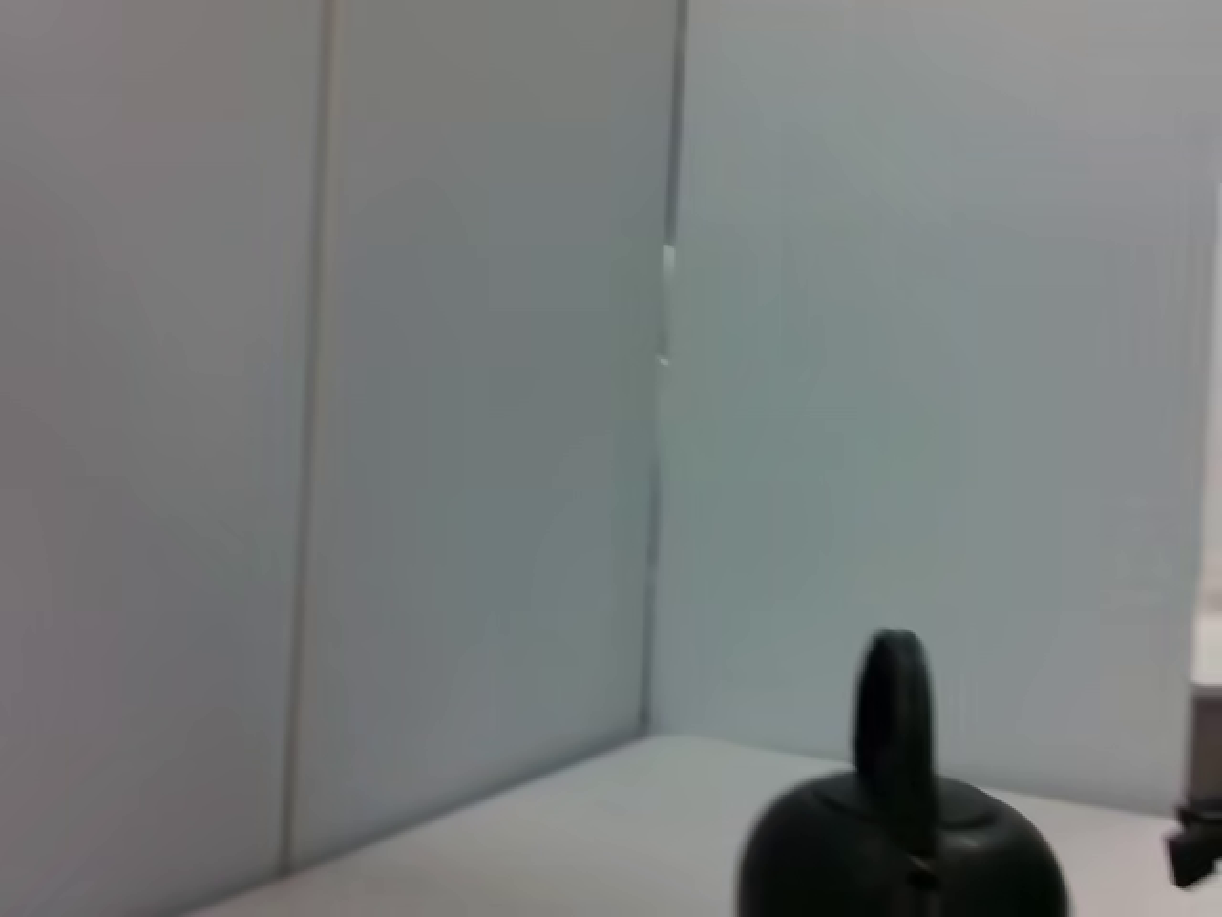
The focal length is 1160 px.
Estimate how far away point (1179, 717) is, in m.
0.782
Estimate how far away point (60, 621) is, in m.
0.498
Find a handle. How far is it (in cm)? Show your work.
Pixel: (892, 744)
Edges: (889, 631), (899, 844)
Span in pixels = √((899 − 889)² + (844 − 631)²) = 213 px
True span ≈ 8.3 cm
Distance from the camera = focal length × true span ÷ span in pixels = 1160 × 8.3 ÷ 213 = 45.2 cm
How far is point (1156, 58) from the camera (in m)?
0.794
